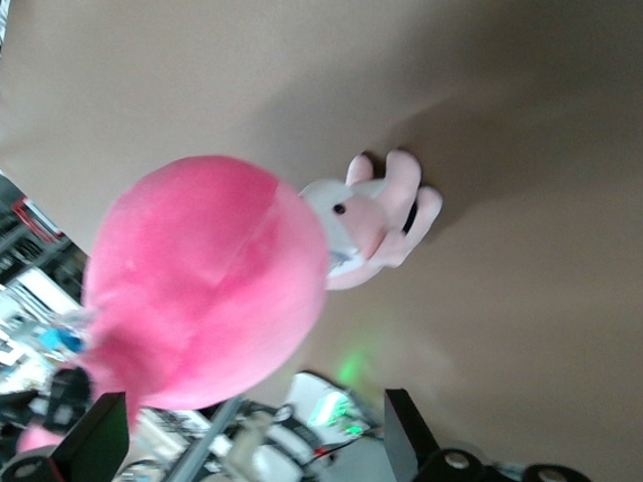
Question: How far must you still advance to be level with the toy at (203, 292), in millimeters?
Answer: Approximately 129 millimeters.

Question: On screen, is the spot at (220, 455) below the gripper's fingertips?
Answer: Yes.

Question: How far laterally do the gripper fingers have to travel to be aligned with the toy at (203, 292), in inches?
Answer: Roughly 1.6 inches to the left for the toy at (203, 292).

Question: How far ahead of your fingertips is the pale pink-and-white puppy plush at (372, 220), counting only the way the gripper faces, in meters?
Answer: Close to 0.258 meters.

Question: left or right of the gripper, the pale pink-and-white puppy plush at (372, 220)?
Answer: The pale pink-and-white puppy plush at (372, 220)? right.

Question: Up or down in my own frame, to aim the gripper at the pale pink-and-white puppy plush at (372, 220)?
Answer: In the gripper's own frame, pointing straight at the pale pink-and-white puppy plush at (372, 220) requires the gripper to move up.

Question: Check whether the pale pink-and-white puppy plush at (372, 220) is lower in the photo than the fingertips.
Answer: No.

